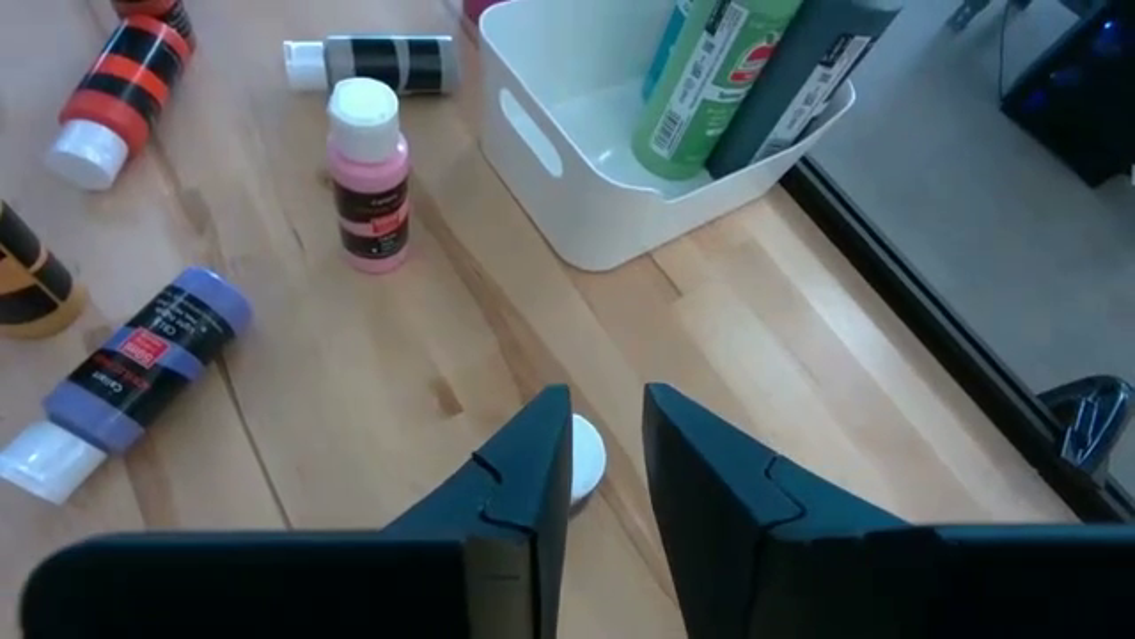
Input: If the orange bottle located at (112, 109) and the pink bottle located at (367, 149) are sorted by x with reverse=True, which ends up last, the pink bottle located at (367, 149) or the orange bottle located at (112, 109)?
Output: the orange bottle
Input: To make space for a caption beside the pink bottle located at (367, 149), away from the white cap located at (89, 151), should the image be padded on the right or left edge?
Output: right
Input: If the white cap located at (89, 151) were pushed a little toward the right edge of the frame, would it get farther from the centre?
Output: no
